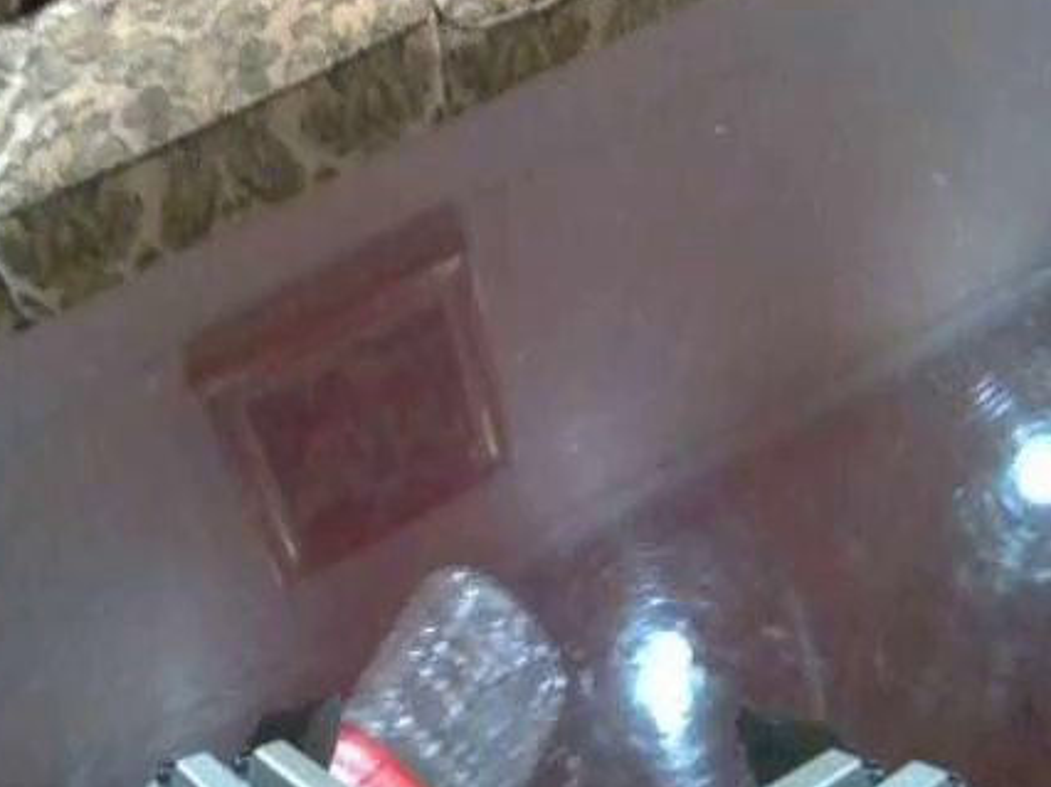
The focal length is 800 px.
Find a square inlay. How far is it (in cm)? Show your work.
Position in the image: (346, 383)
Opposite edges: (238, 463), (484, 331)
Span in pixels = √((484 - 238)² + (463 - 331)²) = 279 px
Physical span ≈ 15.8 cm
Depth = focal length × physical span / span in pixels = 800 × 15.8 / 279 = 45.3 cm
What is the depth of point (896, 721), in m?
0.303
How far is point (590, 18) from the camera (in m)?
1.013
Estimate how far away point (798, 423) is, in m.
0.394
